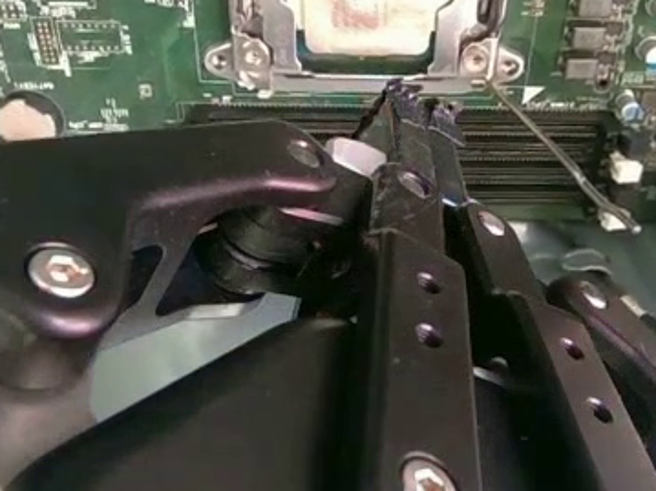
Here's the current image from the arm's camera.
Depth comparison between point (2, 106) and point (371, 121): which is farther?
point (2, 106)
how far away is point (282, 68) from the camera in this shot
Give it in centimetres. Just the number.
22.5
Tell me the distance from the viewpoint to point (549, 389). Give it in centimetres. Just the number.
8.5
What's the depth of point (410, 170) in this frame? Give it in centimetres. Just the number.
12.5
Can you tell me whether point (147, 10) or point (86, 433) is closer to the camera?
point (86, 433)
